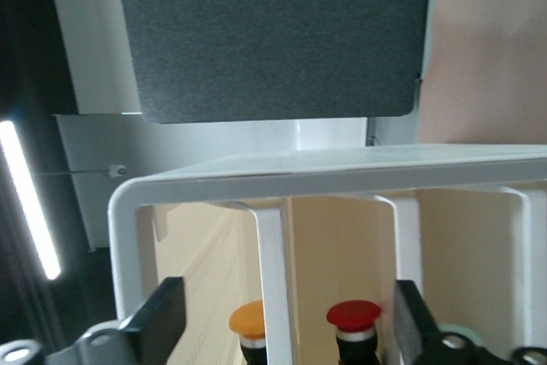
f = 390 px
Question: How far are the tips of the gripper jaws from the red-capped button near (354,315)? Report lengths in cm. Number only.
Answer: 12.1

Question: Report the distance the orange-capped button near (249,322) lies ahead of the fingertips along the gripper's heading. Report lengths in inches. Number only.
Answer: 3.1

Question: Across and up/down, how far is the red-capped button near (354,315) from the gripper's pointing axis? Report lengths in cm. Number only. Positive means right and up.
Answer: 3.9, -5.7

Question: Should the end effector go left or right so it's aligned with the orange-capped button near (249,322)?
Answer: left

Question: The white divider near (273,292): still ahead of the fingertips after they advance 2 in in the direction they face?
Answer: no

